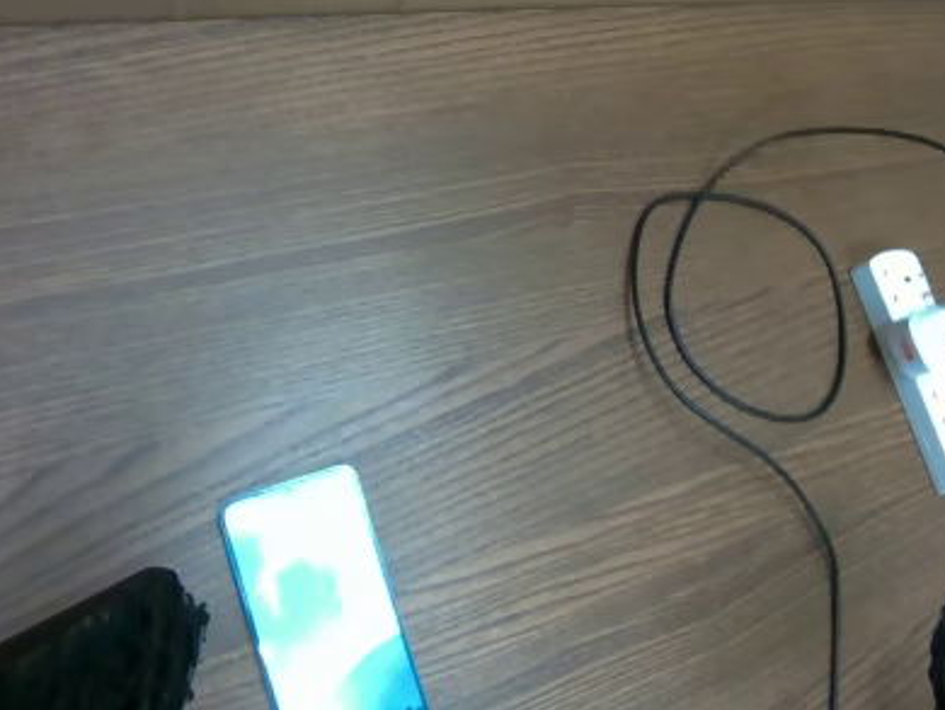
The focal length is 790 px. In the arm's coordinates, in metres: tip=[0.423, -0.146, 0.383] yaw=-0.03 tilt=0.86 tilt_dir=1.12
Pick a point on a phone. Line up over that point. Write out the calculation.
Phone: at (340, 672)
Going straight down, the gripper lands at: (272, 587)
Offset right in the image ≈ 0.040 m
Offset up in the image ≈ -0.045 m
Image right, in the arm's axes = (cos(yaw), sin(yaw)) = (cos(-0.03), sin(-0.03)) = (1.000, -0.030)
Image up, in the arm's axes = (-sin(yaw), cos(yaw)) = (0.030, 1.000)
Move = offset right × image right + offset up × image up = 0.040 × (1.000, -0.030) + (-0.045) × (0.030, 1.000) = (0.039, -0.046) m
Target = tip + move = (0.423, -0.146) + (0.039, -0.046) = (0.462, -0.192) m
Length of the move = √(0.039² + (-0.046)²) = 0.060 m
Lined up before the move (within 0.02 m)? 0.060 ≥ 0.02, so no
